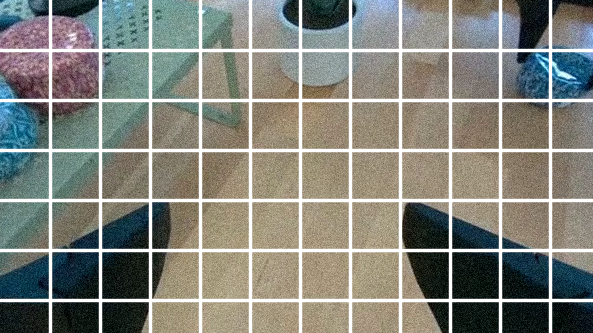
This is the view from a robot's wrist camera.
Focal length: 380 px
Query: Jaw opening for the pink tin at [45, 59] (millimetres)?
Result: 56 mm.
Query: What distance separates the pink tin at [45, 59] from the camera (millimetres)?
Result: 228 mm.
